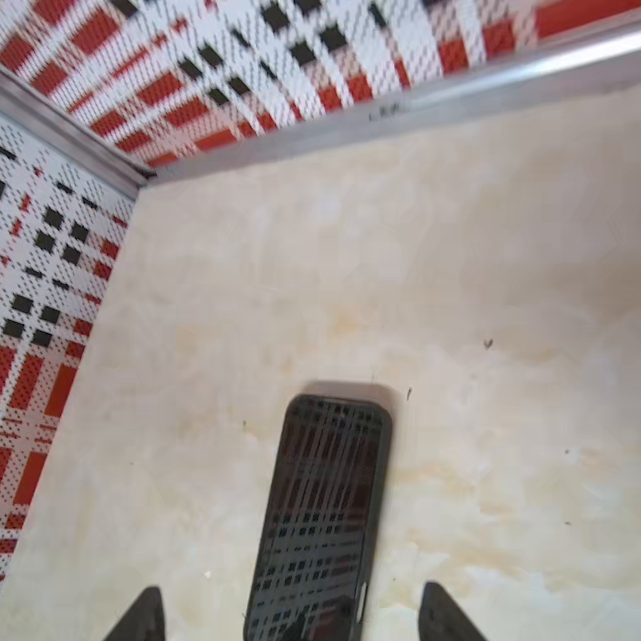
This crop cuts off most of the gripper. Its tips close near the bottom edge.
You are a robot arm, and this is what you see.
how far forward must the claw go to be level with the phone
I need it in cm. Round it. Format: JSON

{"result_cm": 11}

Horizontally speaking, is the phone right of the tool tip? Format: JSON

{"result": true}

